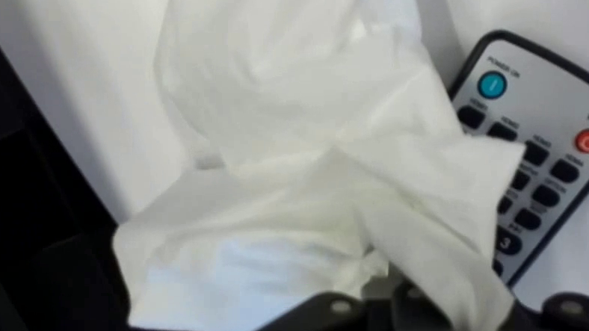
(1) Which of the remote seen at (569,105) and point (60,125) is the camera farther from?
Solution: point (60,125)
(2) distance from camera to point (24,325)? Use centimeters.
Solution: around 125.3 cm
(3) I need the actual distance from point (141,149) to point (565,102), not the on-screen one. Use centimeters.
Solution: around 14.9 cm
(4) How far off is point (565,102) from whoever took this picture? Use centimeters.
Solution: around 16.4 cm
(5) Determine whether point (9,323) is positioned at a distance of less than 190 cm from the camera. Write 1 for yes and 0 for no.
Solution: 1
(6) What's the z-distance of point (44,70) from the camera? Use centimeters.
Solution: around 21.7 cm
